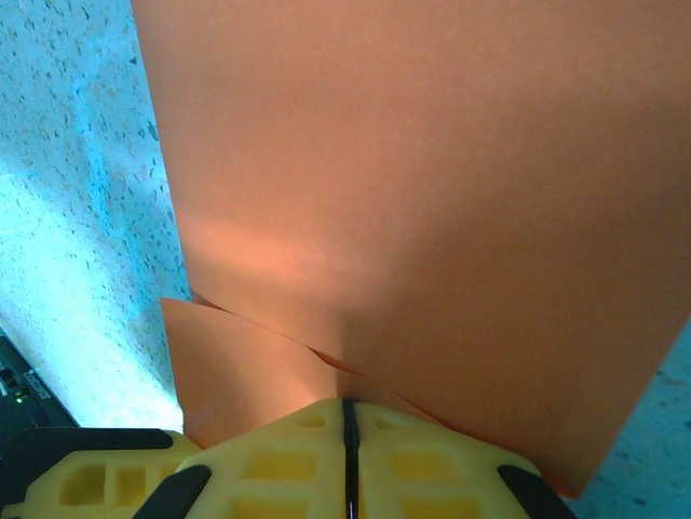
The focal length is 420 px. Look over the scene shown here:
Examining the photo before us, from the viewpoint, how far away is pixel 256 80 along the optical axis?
0.246ft

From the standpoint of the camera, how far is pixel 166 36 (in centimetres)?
8.7

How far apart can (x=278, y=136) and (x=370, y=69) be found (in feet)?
0.076

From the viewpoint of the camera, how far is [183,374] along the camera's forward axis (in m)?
0.136

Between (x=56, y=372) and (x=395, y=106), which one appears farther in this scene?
(x=56, y=372)

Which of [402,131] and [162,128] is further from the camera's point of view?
[162,128]

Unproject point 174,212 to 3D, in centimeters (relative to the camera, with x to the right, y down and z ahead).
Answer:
(-4.5, -1.3, 11.0)

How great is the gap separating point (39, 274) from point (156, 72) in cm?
19.7

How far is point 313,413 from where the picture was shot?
0.266ft

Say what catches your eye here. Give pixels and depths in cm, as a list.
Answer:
- paper (432, 184): 6.1 cm

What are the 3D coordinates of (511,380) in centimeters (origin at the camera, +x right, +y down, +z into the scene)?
(2.5, 1.8, 6.4)

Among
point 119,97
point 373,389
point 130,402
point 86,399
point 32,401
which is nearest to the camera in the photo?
point 373,389

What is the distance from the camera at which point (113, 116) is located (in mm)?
115

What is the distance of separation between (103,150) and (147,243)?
3.0 cm

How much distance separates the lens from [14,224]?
9.03 inches

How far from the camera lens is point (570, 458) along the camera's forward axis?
2.47 inches

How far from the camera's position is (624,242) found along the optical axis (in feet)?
0.159

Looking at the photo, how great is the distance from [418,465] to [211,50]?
0.275 ft
